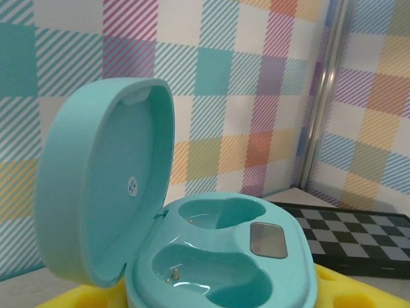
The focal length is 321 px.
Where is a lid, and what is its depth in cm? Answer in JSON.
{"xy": [104, 186], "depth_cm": 7.2}
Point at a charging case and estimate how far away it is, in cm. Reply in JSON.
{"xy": [225, 292], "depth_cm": 6.7}
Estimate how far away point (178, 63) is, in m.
0.555
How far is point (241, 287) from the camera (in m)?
0.067
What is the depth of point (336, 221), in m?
0.656
